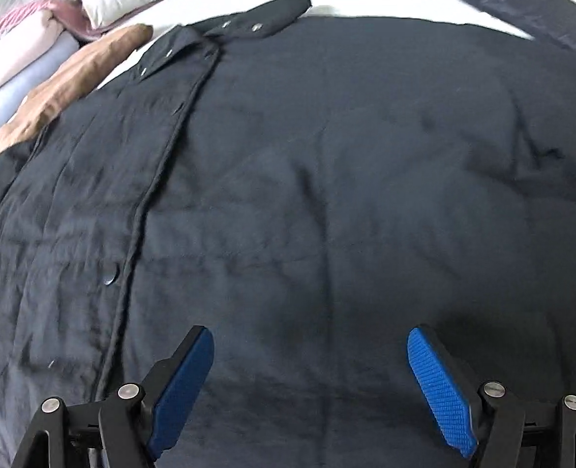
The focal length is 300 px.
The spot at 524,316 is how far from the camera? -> Somewhere near 9.4 centimeters.
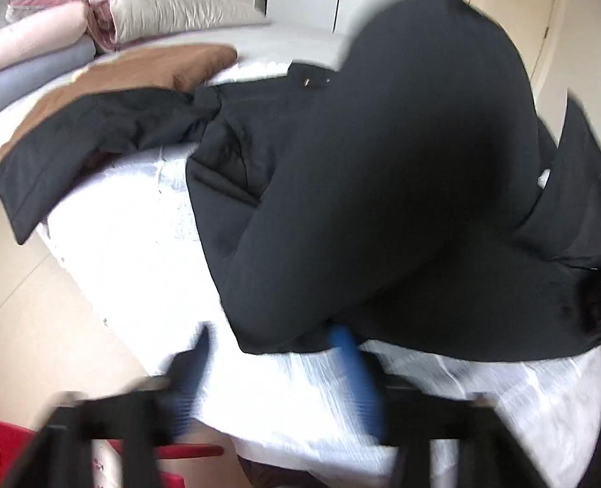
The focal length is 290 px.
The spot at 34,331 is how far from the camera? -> Somewhere near 49.3 centimeters.
